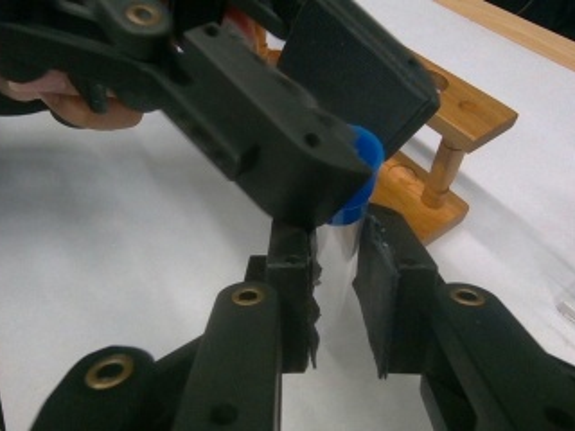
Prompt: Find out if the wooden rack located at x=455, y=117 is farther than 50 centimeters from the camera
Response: no

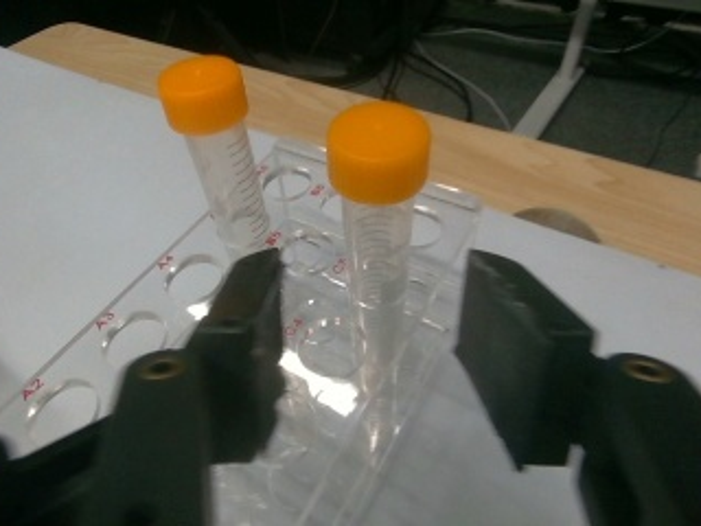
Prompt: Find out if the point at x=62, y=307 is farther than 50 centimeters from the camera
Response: no

